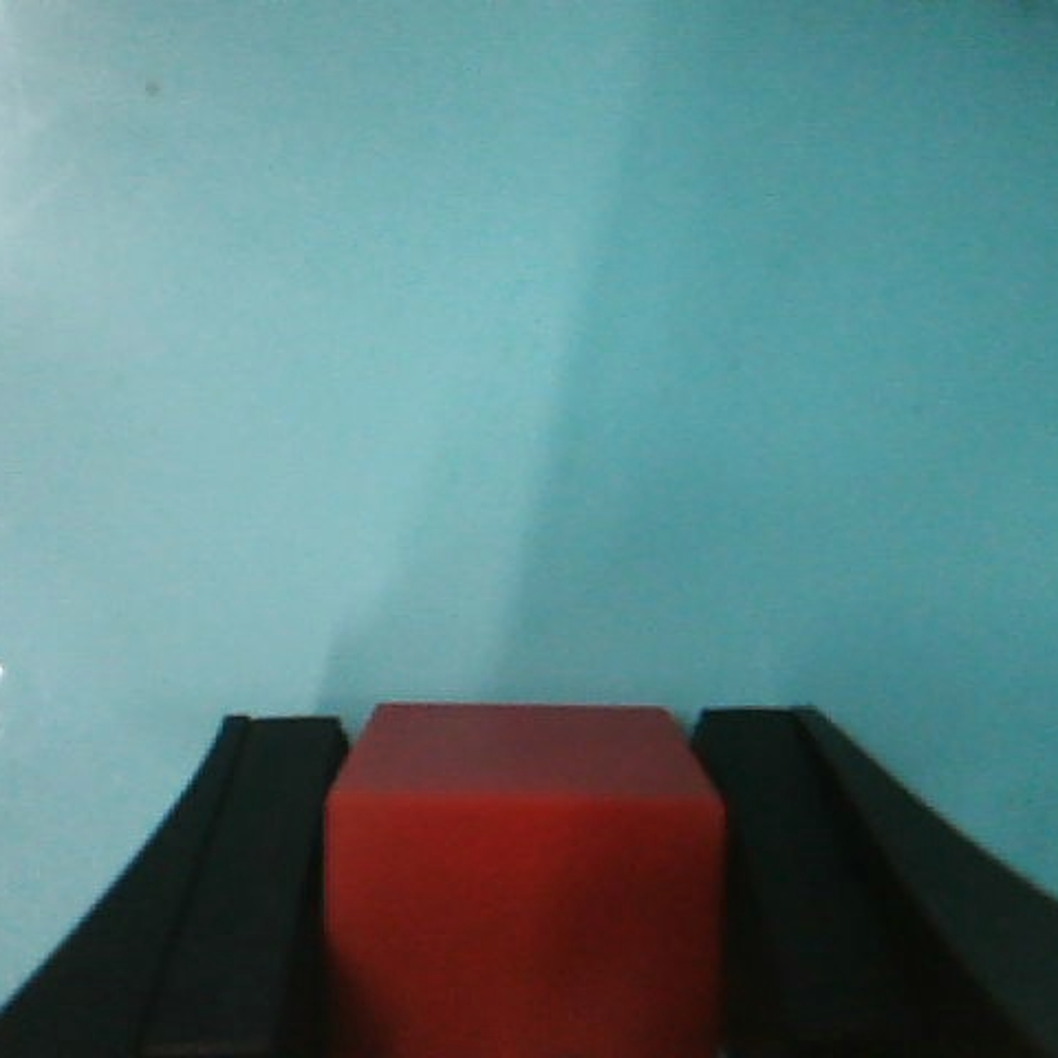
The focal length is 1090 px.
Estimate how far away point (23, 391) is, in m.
0.139
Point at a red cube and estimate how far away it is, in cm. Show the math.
Location: (525, 882)
Endpoints: (327, 880), (724, 880)
Span in pixels = 724 - 327 = 397 px
Actual span: about 3.3 cm
Distance = focal length * actual span / span in pixels = 1090 * 3.3 / 397 = 9.1 cm
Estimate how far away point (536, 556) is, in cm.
14.1
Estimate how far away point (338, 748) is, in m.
0.110
